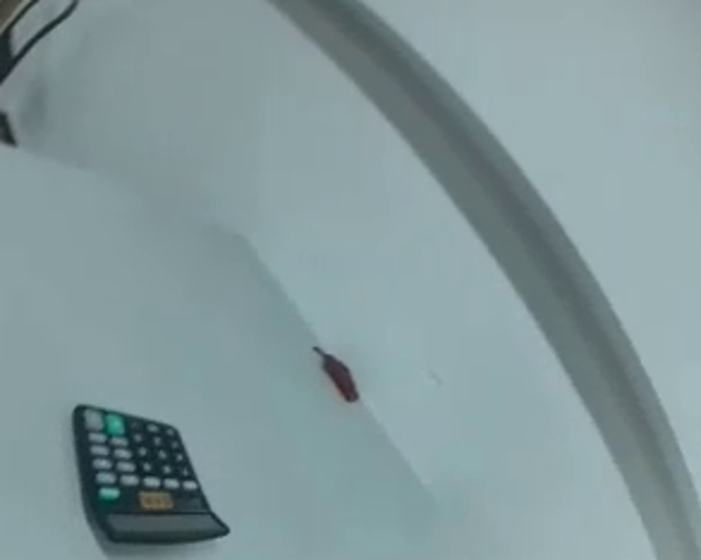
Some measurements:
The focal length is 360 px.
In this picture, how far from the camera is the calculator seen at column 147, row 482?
It's 25.2 centimeters away.
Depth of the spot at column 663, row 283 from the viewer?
About 65.9 centimeters.
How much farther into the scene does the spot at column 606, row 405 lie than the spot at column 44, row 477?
Roughly 52.9 centimeters farther from the camera.
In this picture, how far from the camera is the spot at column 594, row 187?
Depth: 71.5 centimeters.
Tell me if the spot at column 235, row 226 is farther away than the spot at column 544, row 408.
yes
